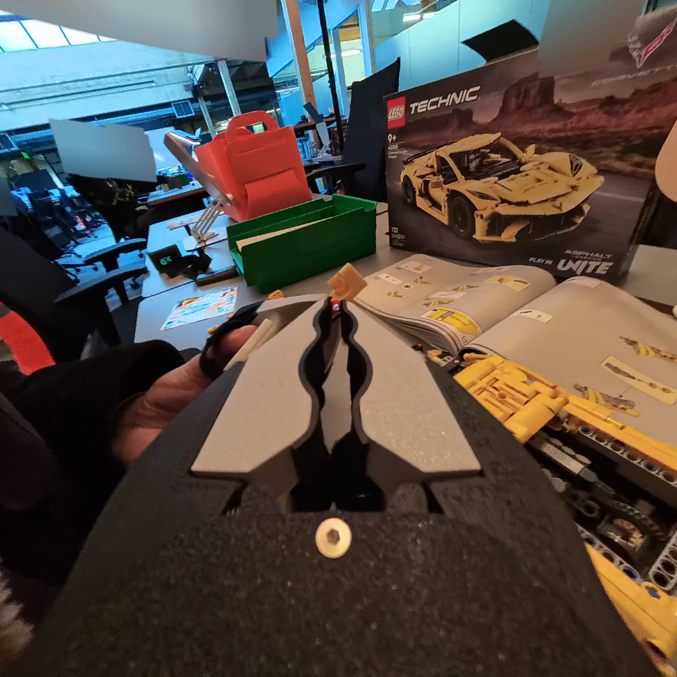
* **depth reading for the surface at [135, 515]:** 0.06 metres
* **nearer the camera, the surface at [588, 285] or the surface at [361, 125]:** the surface at [588, 285]
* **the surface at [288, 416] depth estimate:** 0.08 metres
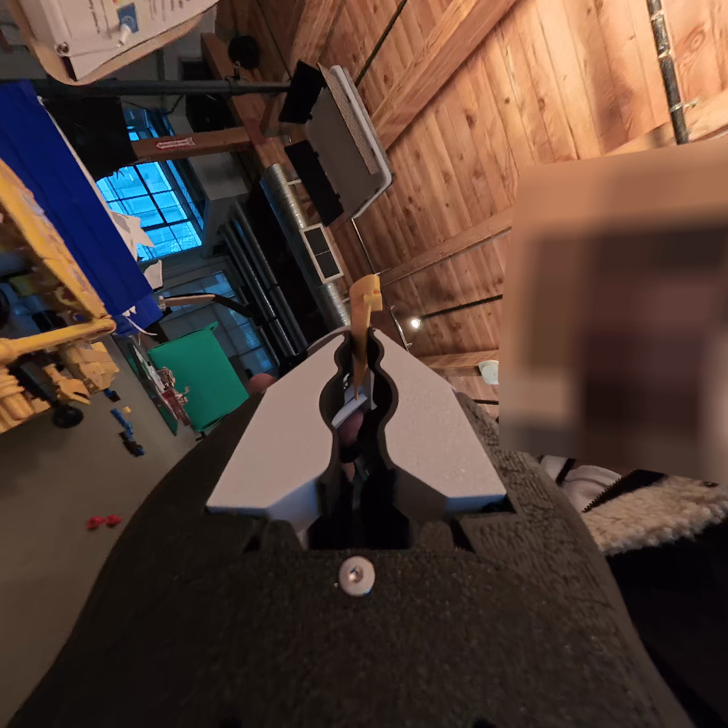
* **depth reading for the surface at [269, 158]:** 4.16 metres
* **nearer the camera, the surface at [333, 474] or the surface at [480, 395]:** the surface at [333, 474]
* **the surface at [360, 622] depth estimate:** 0.04 metres
